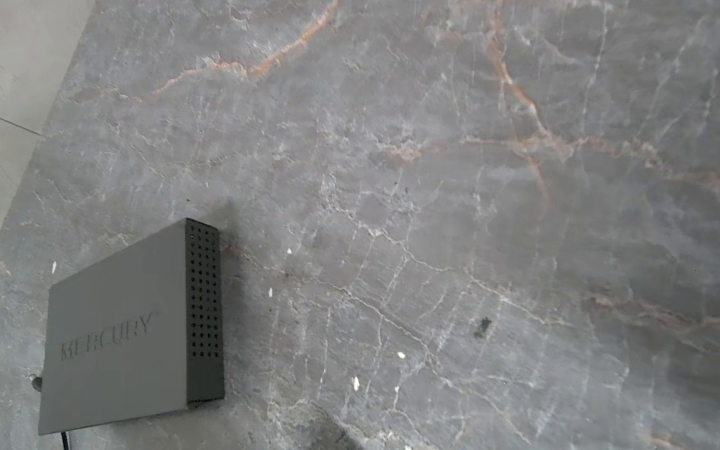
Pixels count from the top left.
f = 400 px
> Check which of the surface at 683,120 and the surface at 275,447 is farther from the camera.
The surface at 275,447.
> Check which of the surface at 253,217 and the surface at 65,169 is farther from the camera.
The surface at 65,169.
> Check which of the surface at 183,415 and the surface at 207,194 is farther from the camera.
The surface at 207,194.
> Work out how far the surface at 227,204 is from the camera's viewpoint. Round it.
27 cm.
